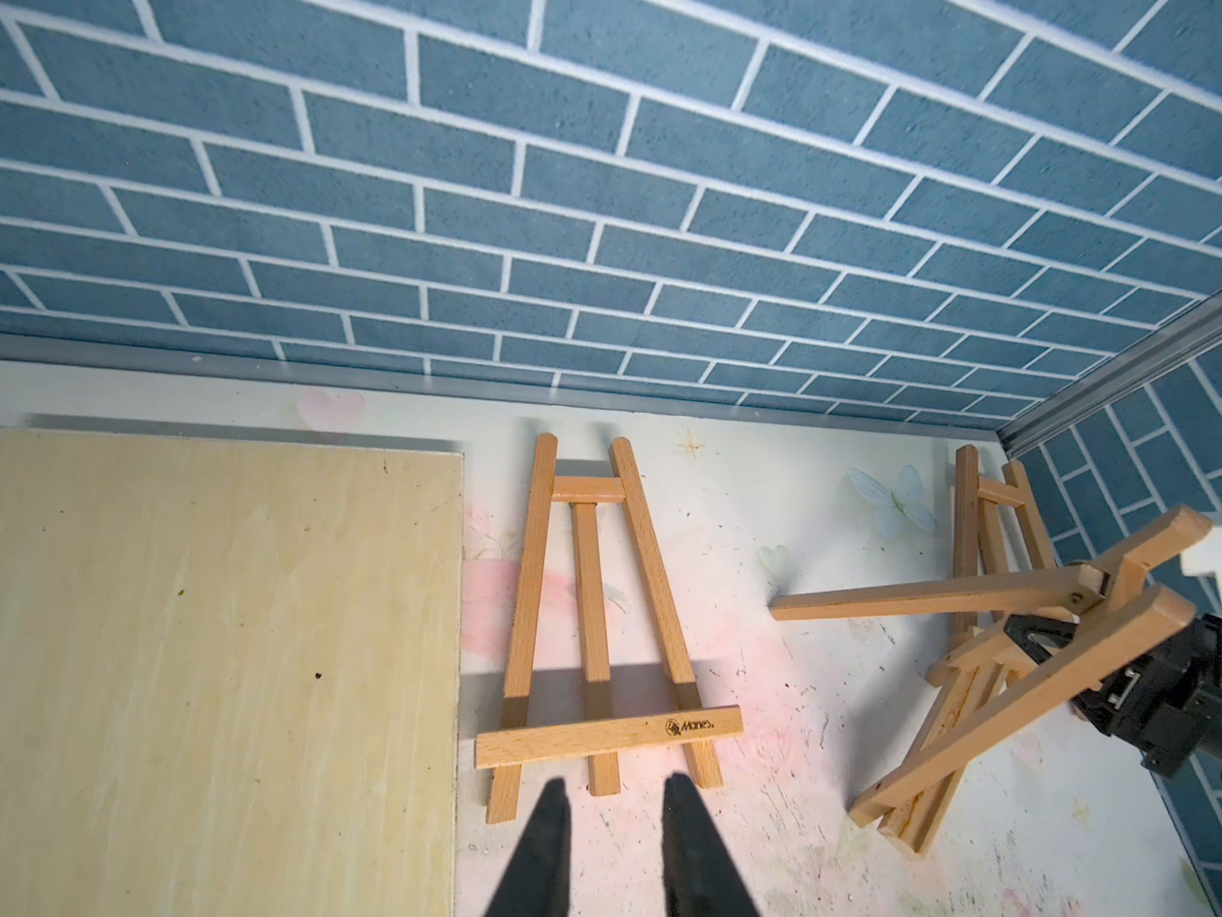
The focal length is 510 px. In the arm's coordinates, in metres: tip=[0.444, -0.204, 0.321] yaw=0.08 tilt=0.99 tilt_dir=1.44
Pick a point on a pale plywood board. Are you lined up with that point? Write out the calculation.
Pale plywood board: at (157, 581)
Where the gripper would land if it went straight down: (480, 784)
Gap right in the picture ≈ -0.224 m
Gap up in the picture ≈ 0.113 m
Picture right, in the arm's axes = (cos(yaw), sin(yaw)) = (cos(0.08), sin(0.08)) = (0.997, 0.080)
Picture up, in the arm's axes = (-sin(yaw), cos(yaw)) = (-0.080, 0.997)
Move = gap right · picture right + gap up · picture up = -0.224 · (0.997, 0.080) + 0.113 · (-0.080, 0.997) = (-0.232, 0.095) m
New position = tip + move = (0.444, -0.204) + (-0.232, 0.095) = (0.212, -0.109) m
Distance to move = √((-0.232)² + 0.095²) = 0.251 m
Lined up (within 0.02 m)? 0.251 ≥ 0.02, so no
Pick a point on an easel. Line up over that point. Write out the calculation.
Easel: at (514, 746)
Where the gripper would land if it went straight down: (480, 784)
Gap right in the picture ≈ 0.016 m
Gap up in the picture ≈ 0.020 m
Picture right, in the arm's axes = (cos(yaw), sin(yaw)) = (cos(0.08), sin(0.08)) = (0.997, 0.080)
Picture up, in the arm's axes = (-sin(yaw), cos(yaw)) = (-0.080, 0.997)
Move = gap right · picture right + gap up · picture up = 0.016 · (0.997, 0.080) + 0.020 · (-0.080, 0.997) = (0.014, 0.021) m
New position = tip + move = (0.444, -0.204) + (0.014, 0.021) = (0.458, -0.183) m
Distance to move = √(0.014² + 0.021²) = 0.025 m
Lined up already (within 0.02 m)? 0.025 ≥ 0.02, so no
